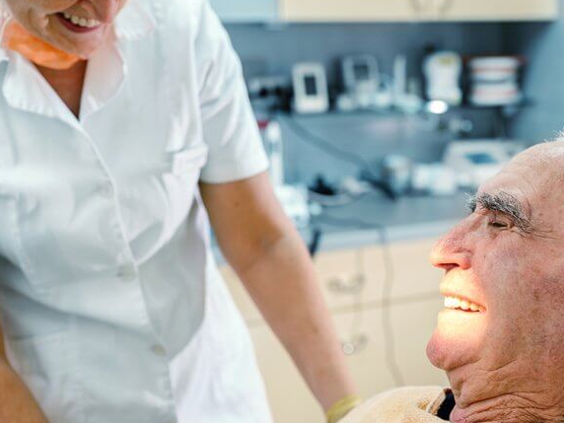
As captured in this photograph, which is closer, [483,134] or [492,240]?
[492,240]

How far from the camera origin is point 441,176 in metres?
3.22

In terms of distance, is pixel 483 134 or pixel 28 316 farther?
pixel 483 134

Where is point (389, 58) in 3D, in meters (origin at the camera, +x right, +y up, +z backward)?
(0.42, 0.60, -3.38)

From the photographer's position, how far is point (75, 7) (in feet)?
3.67

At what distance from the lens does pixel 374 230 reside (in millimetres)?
2728

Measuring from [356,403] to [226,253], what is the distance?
1.10 feet

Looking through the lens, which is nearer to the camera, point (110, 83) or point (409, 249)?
point (110, 83)

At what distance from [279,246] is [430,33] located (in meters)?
2.24

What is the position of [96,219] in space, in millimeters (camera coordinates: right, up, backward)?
(-275, -12, -1300)

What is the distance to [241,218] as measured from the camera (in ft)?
4.70

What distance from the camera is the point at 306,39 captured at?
3228mm

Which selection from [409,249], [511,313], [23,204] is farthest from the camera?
[409,249]

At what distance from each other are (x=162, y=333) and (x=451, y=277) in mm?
511

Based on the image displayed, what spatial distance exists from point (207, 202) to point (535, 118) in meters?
2.23

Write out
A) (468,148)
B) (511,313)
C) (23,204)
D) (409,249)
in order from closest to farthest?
(511,313)
(23,204)
(409,249)
(468,148)

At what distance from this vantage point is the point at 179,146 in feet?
4.49

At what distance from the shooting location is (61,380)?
1362 mm

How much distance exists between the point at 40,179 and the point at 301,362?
0.51m

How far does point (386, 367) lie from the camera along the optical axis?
2834mm

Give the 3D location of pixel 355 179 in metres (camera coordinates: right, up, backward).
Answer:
(0.29, 0.12, -3.34)

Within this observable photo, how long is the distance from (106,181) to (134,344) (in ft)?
0.89

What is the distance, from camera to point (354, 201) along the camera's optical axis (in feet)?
10.3
